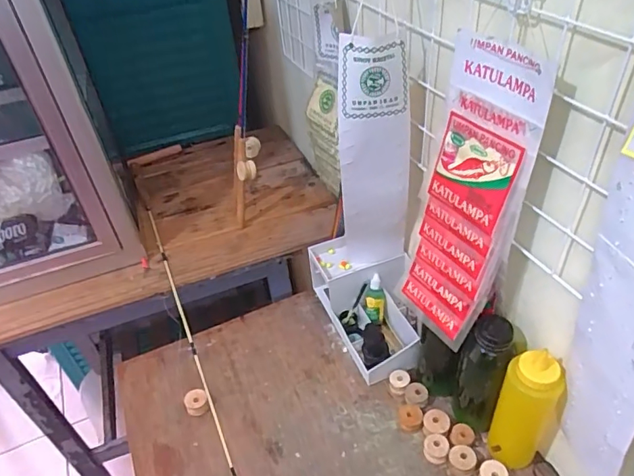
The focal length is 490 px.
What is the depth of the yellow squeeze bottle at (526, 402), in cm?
59.9
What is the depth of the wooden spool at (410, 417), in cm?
69.2
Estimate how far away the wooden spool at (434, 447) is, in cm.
65.7
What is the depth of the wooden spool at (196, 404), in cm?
73.9
